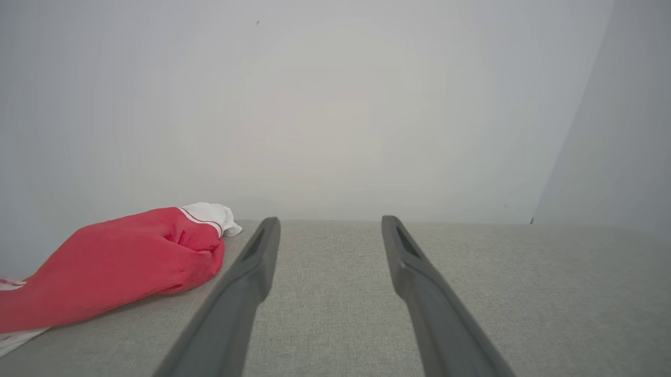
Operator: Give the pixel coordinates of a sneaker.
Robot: Can't see any sneaker
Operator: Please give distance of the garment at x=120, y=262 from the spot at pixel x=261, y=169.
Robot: 36.5 centimeters
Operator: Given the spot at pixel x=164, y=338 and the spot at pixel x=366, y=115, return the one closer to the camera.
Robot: The spot at pixel x=164, y=338
